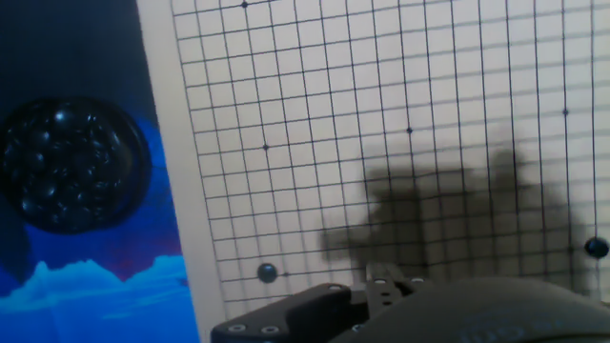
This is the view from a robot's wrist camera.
I want to know how far pixel [545, 60] is from pixel [62, 47]. Use centimeters.
46.3cm

How far apart, point to point, are pixel [311, 197] and pixel [512, 174] in centimeters?
19.3cm

From this vantage point, how far off is pixel [30, 116] in centimeters?
40.2cm

Quick one: depth of pixel [512, 174] in centimeters?
41.0cm

